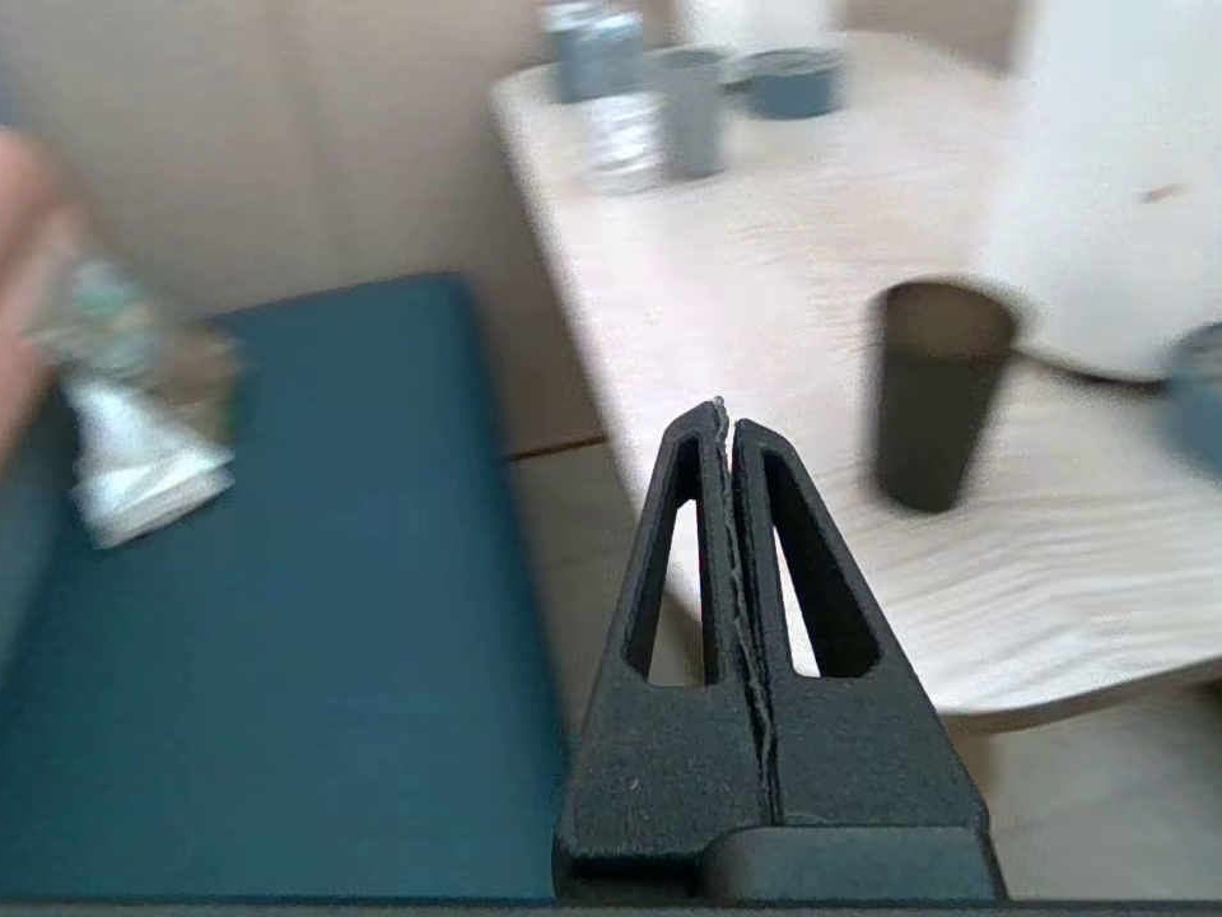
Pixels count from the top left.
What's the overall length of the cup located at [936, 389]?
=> 13.0 centimetres
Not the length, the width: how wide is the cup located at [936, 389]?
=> 6.2 centimetres
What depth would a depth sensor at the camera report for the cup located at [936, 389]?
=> 41.4 centimetres
